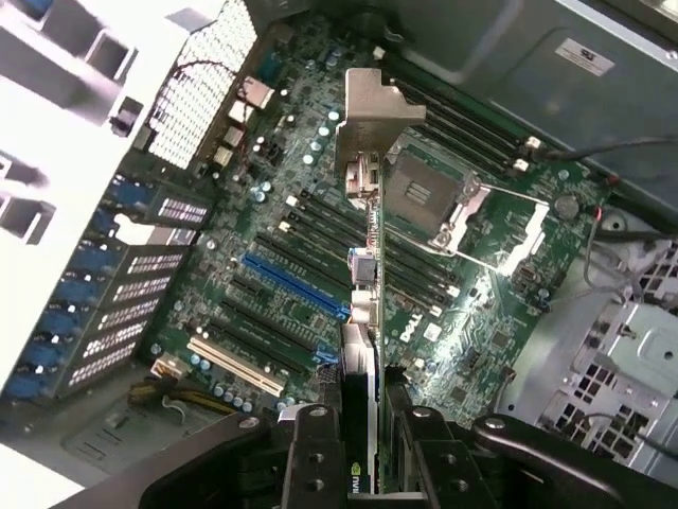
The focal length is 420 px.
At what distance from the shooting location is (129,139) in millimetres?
198

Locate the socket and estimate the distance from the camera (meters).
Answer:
(423, 197), 0.347 meters

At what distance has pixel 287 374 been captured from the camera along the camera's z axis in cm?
35.0

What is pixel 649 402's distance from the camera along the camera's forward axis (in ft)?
0.952

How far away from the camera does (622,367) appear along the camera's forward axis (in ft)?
0.899

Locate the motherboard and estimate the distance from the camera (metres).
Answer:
[264, 213], 0.347 metres

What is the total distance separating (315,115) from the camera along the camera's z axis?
1.132ft

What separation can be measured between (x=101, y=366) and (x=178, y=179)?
143mm

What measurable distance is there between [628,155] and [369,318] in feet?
0.907

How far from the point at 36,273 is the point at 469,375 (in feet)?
1.028

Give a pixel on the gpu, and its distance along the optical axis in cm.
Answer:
[360,318], 15.5 cm

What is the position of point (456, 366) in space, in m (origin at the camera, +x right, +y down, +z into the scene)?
(0.100, 0.090, 0.352)

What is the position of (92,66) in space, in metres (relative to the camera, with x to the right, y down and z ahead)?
(-0.195, -0.154, 0.328)

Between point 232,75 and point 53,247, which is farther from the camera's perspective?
point 232,75

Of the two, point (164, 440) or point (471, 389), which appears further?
point (471, 389)

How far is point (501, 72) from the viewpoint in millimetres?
297

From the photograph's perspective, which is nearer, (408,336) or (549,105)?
(549,105)

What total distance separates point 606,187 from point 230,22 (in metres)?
0.320

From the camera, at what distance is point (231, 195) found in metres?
0.347

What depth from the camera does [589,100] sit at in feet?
0.891
